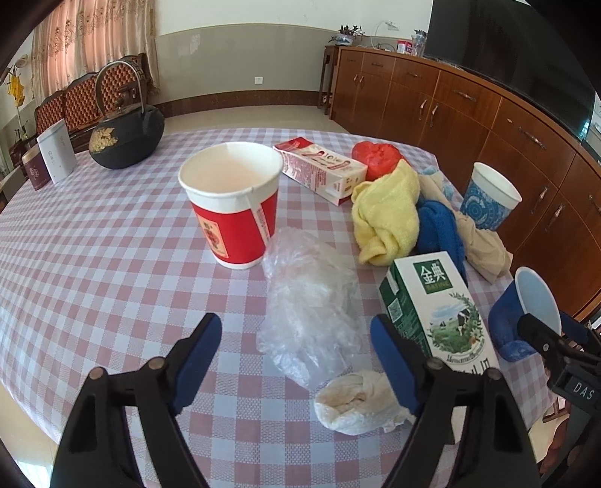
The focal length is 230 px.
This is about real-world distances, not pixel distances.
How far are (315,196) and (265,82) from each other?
8.009 feet

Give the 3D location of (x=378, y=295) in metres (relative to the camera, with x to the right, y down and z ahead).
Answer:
(0.062, 0.040, 0.171)

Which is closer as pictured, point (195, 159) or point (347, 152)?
point (195, 159)

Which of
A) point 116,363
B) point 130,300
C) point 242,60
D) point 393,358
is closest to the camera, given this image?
point 393,358

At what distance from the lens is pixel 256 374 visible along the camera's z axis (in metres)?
0.123

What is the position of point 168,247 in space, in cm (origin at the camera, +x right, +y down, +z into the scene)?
(-12.1, 0.2, 18.7)

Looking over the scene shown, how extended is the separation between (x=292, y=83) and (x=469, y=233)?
2567mm

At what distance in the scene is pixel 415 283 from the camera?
0.136 m

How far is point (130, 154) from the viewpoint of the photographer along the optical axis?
0.882ft

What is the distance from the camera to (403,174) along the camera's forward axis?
0.175 meters

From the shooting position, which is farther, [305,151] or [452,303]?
[305,151]

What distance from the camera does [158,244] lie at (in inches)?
7.35

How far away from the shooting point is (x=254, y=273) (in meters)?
0.176

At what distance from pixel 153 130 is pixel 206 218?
0.916ft

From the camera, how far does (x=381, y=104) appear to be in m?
1.255

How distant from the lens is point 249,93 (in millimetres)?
2025

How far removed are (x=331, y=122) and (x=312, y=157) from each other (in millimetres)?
1961
